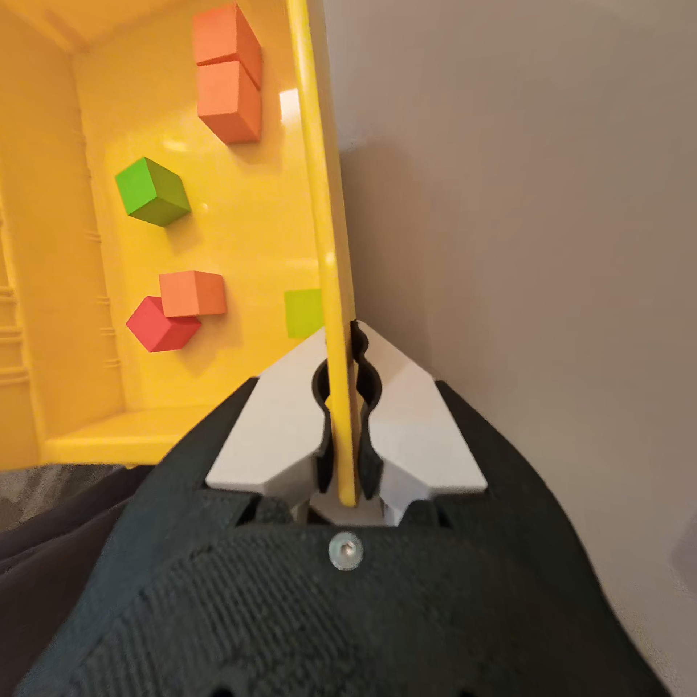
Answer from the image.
**Depth reading at pixel 184,61? A rough figure will do. Tell me briefly.**
18 cm.

**Depth reading at pixel 414,318? A rough figure will do. Tell me briefly.**
24 cm.

**Depth reading at pixel 506,418? A rough figure will do. Tell me briefly.**
23 cm.

**Depth reading at pixel 643,162? A rough figure will do. Tell me briefly.**
21 cm.

